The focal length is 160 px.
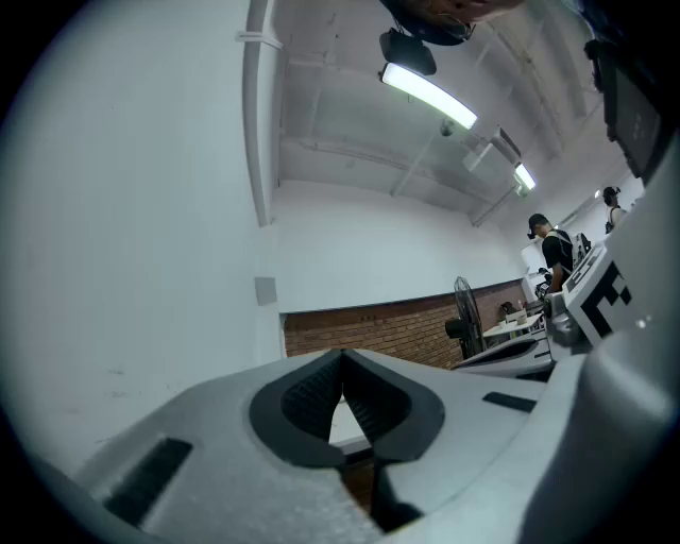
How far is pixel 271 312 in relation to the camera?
45.03 inches

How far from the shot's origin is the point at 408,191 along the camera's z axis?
242.2 cm

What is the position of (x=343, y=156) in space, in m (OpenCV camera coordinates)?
(0.049, -1.427, 1.777)

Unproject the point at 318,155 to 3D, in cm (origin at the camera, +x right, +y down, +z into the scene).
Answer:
(-26.7, -140.5, 172.0)

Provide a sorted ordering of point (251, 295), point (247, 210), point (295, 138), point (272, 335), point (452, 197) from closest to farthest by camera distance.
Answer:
point (247, 210), point (251, 295), point (272, 335), point (295, 138), point (452, 197)

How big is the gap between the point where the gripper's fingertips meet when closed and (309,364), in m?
0.037

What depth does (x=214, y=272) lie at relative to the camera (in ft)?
1.563

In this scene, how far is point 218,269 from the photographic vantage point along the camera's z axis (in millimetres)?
513

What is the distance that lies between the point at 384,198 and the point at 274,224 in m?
1.746

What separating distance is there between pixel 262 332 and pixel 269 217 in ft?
3.255

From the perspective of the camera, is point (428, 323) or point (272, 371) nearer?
point (272, 371)

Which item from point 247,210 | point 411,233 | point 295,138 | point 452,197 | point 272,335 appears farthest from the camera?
point 452,197

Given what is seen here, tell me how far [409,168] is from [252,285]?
8.143 feet

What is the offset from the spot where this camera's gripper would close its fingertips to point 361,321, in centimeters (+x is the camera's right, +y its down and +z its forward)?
(20.7, 46.0, 139.9)

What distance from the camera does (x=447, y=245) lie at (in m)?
2.242

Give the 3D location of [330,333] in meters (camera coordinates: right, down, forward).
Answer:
(-0.080, 0.582, 1.386)

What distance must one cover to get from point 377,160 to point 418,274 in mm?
1574

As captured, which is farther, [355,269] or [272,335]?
[355,269]

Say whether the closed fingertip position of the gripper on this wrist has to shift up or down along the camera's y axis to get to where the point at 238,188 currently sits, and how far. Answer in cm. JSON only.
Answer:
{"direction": "up", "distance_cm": 47.8}

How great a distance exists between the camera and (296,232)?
159.3 centimetres

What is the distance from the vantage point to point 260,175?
90.7 cm

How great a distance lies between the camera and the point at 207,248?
1.417 feet

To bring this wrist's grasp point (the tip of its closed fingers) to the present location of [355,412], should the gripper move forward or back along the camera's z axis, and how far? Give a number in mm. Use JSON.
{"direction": "back", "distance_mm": 25}

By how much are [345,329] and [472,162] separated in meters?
2.752

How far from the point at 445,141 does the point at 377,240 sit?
187.9 centimetres

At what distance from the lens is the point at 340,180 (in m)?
2.081
